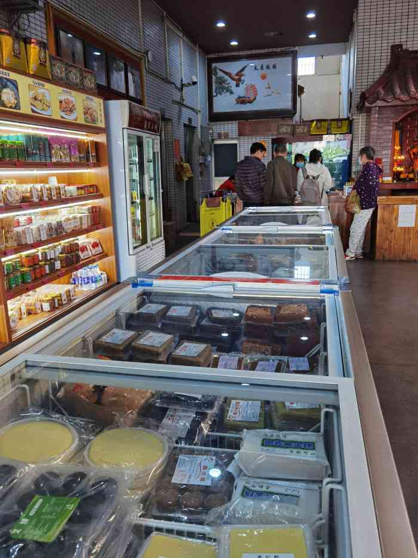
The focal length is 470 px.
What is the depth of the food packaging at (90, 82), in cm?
459.6
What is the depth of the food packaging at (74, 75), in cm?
431.3
